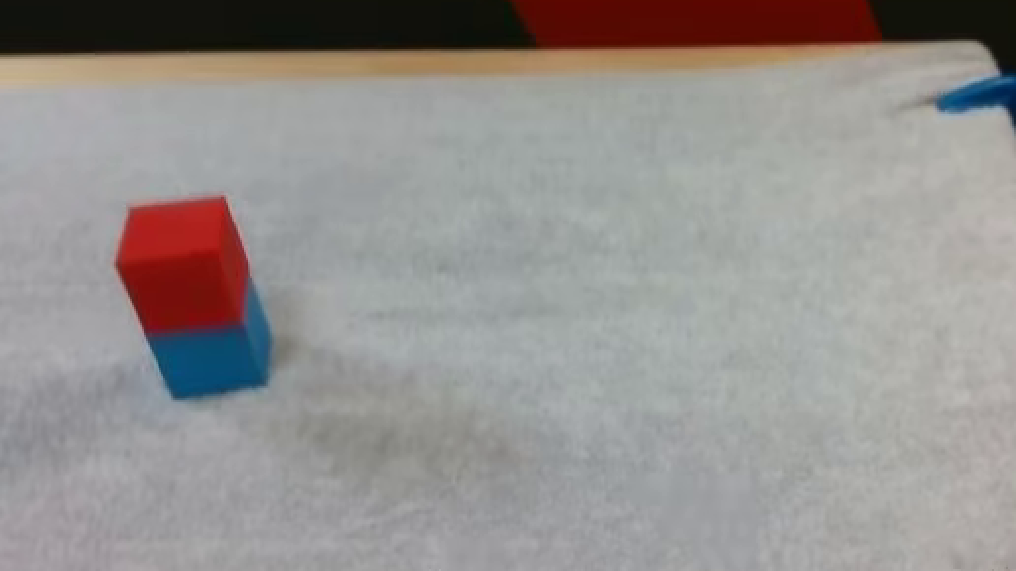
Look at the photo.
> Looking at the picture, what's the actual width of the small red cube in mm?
51 mm.
